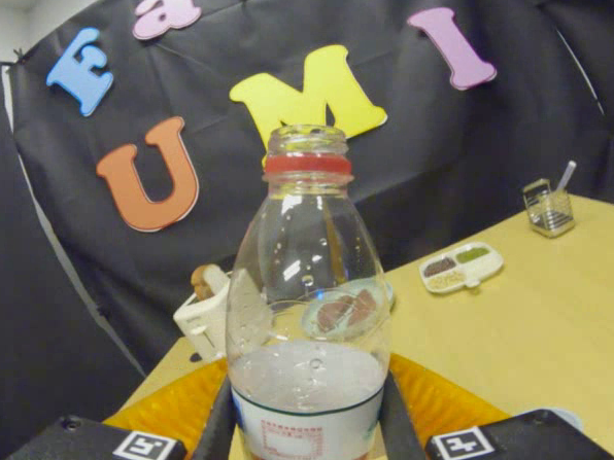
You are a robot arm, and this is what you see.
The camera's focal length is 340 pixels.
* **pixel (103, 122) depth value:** 33 in.
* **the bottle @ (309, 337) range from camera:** 4 in.
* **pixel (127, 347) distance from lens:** 36 in.
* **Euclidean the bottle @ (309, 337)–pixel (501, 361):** 15 in.
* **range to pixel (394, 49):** 30 in.
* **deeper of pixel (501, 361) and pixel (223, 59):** Pixel (223, 59).
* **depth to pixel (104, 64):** 32 in.
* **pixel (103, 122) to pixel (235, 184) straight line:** 19 in.
